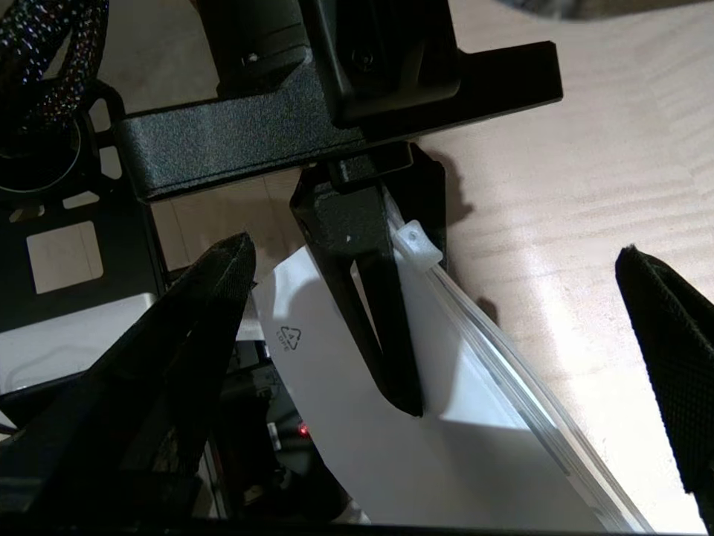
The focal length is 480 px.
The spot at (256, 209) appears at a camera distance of 46 in.
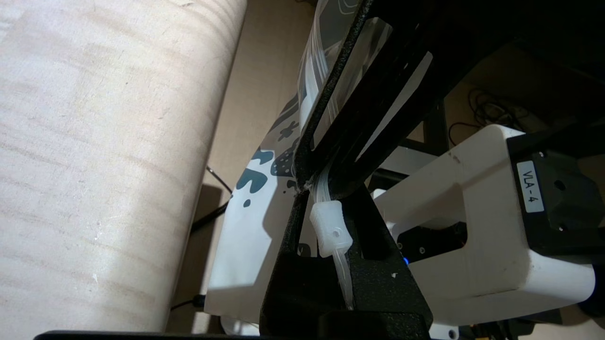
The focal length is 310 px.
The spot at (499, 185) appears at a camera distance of 10 in.
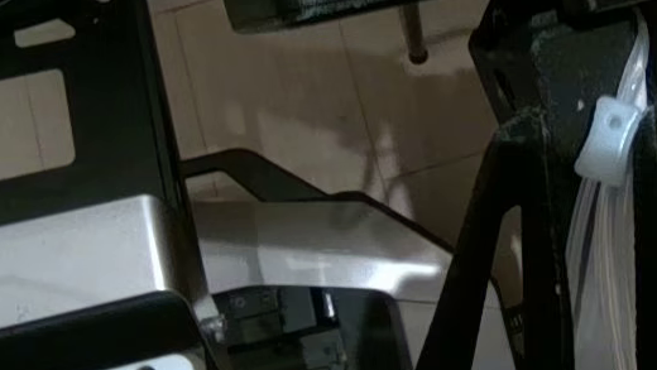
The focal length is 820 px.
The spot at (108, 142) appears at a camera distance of 19 in.
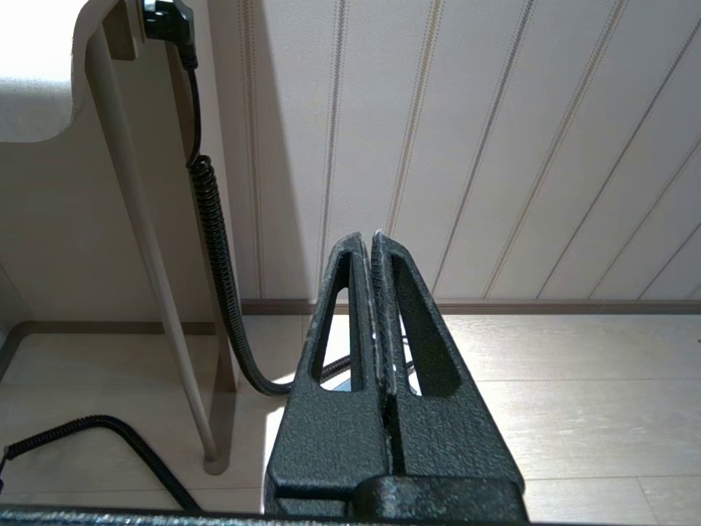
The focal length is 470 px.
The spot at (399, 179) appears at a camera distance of 32 in.
